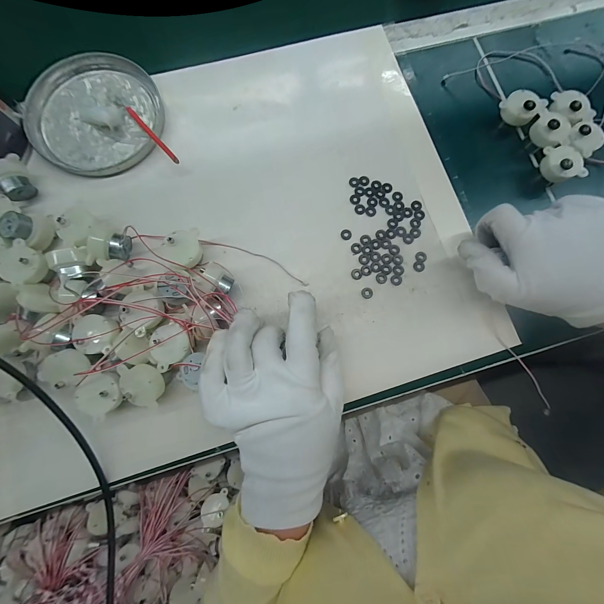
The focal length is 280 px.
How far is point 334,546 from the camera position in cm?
20.2

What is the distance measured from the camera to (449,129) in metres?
0.298

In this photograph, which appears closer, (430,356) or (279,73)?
(430,356)

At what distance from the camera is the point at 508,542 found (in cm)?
16.0

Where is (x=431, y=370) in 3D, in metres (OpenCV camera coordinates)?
(0.120, 0.064, 0.255)

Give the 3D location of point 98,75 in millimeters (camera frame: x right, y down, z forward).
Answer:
(-216, -240, 293)

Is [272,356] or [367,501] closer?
[272,356]

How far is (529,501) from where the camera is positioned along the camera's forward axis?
0.176 meters

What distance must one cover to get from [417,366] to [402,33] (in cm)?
37.0

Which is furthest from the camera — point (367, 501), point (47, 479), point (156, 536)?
point (156, 536)

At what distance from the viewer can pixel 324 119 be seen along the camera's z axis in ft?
0.965

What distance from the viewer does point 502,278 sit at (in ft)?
0.756

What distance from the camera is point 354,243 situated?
27.1 cm

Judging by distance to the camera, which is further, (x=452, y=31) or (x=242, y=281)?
(x=452, y=31)

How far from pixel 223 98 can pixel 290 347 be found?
10.89 inches

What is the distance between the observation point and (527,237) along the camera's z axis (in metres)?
0.219

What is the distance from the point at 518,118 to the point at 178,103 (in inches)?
13.61

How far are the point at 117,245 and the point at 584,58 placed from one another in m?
0.533

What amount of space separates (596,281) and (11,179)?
498mm

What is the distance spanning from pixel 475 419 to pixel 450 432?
0.242 feet

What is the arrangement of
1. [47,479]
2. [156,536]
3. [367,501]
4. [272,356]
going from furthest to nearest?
1. [156,536]
2. [47,479]
3. [367,501]
4. [272,356]

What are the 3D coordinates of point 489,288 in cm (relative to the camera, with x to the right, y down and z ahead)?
(16.1, -1.1, 23.8)

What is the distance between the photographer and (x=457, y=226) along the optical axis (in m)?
0.277
